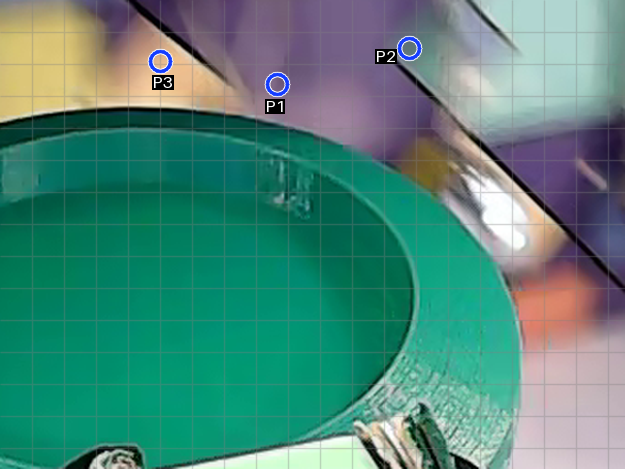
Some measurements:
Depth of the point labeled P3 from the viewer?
0.367 meters
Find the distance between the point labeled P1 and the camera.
0.387 meters
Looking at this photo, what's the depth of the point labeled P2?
0.402 meters
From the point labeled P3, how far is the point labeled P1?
0.041 meters
